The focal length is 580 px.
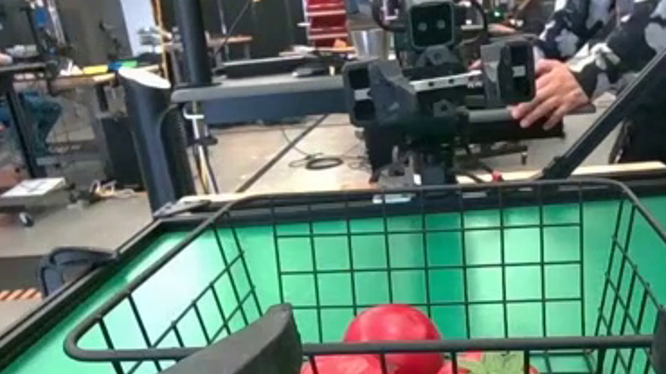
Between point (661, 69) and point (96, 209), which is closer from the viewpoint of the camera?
point (661, 69)

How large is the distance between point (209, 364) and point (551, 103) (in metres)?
0.77

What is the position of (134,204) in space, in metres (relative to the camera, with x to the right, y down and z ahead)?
(-1.309, 0.126, 4.184)

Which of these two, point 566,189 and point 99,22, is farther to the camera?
point 99,22

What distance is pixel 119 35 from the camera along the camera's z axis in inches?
190.41

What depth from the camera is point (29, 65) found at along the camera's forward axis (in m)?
4.07

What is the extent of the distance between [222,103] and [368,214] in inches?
19.86

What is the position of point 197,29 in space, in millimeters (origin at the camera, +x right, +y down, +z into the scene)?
(-232, -276, 1105)

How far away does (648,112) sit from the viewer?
2.536 feet

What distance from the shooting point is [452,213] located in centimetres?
74.0

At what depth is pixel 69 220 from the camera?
398.6 cm

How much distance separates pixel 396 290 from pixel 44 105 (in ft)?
14.84

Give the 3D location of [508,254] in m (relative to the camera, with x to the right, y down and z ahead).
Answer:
(0.185, 0.071, 0.591)

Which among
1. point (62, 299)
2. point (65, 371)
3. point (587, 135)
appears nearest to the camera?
point (65, 371)

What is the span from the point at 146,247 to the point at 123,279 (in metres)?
0.10

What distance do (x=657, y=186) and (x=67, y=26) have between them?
15.935ft

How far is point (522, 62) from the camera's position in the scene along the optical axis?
0.56m

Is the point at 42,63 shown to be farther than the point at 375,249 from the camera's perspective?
Yes

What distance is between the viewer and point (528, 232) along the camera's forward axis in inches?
25.13

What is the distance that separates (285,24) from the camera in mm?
4015

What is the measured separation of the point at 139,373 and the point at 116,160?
4.32 m

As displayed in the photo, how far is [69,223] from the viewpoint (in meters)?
3.94

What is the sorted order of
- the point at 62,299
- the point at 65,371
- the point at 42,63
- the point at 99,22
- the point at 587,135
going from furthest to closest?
the point at 99,22 → the point at 42,63 → the point at 587,135 → the point at 62,299 → the point at 65,371
